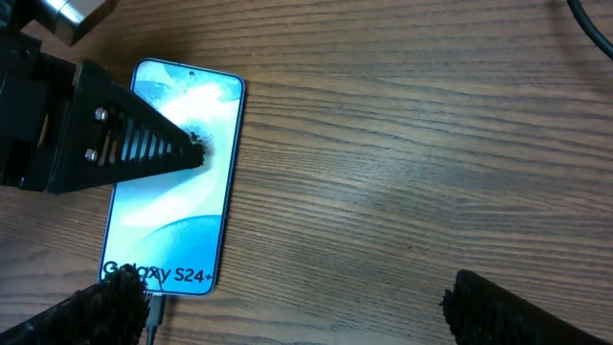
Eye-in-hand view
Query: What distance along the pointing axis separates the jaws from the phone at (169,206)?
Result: Roughly 11.5 centimeters.
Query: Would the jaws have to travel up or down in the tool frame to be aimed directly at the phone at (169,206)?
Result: Down.
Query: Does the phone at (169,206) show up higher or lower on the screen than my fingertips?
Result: Higher.
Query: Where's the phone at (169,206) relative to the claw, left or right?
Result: Left.
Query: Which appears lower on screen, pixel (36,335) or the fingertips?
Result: Pixel (36,335).
